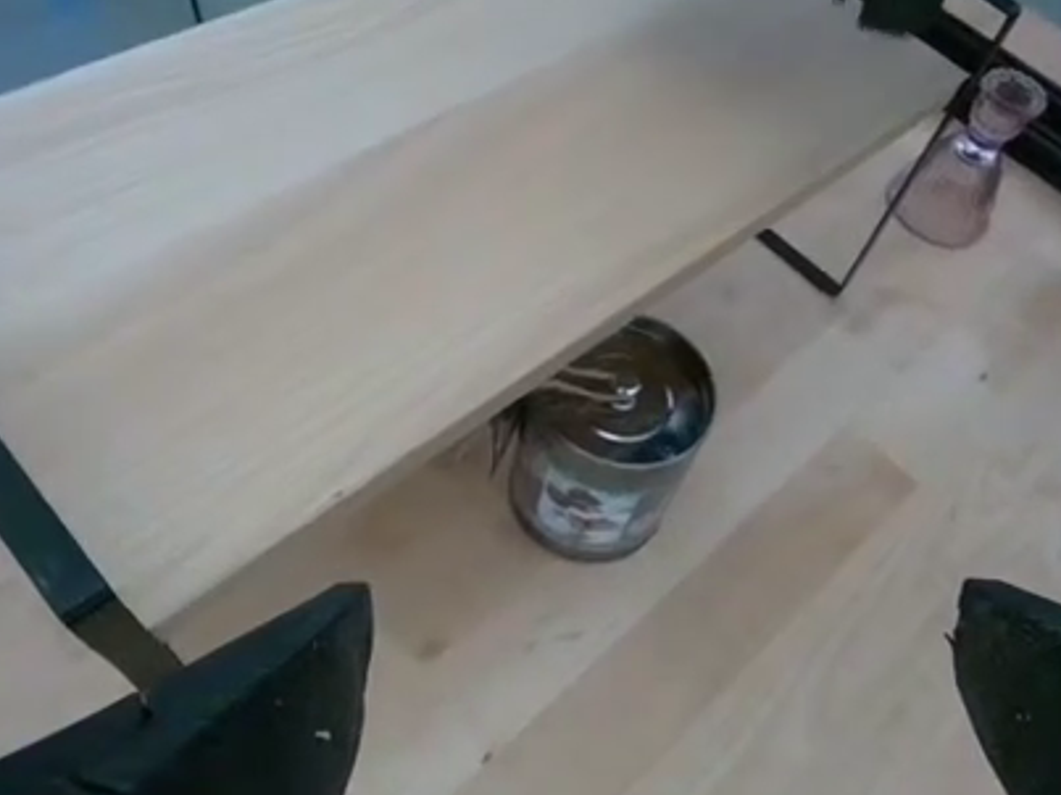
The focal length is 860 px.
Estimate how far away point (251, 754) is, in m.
0.076
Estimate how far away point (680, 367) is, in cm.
34.7
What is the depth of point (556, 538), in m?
0.382
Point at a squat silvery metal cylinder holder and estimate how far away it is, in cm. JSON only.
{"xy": [617, 414], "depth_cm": 33.3}
